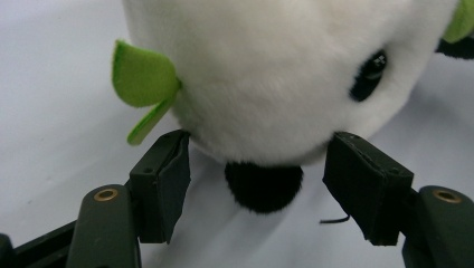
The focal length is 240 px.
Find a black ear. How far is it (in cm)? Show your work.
Location: (264, 187)
Opposite edges: (228, 186), (297, 191)
Apparent span = √((297 - 228)² + (191 - 186)²) = 69 px
Physical span ≈ 3.8 cm
Depth = focal length × physical span / apparent span = 240 × 3.8 / 69 = 13.2 cm
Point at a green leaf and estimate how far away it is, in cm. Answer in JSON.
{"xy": [143, 92], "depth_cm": 6.6}
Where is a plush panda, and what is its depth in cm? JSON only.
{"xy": [274, 73], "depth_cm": 8.5}
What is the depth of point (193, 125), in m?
0.089
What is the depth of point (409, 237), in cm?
6.2
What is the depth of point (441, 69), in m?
0.238
